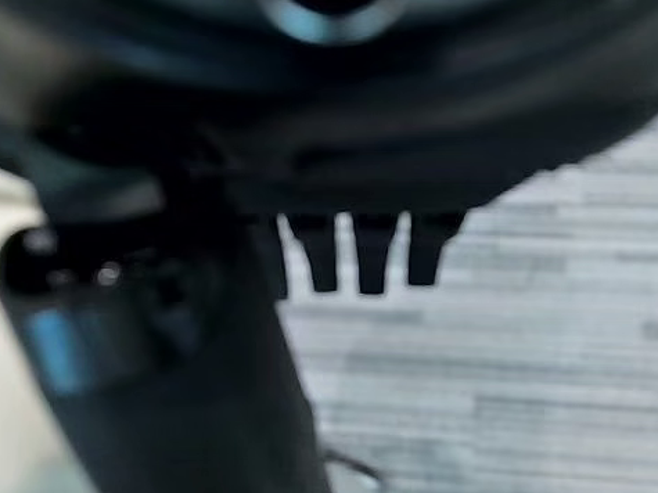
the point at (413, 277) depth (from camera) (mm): 135
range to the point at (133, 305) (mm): 59
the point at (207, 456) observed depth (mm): 67
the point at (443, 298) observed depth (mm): 620
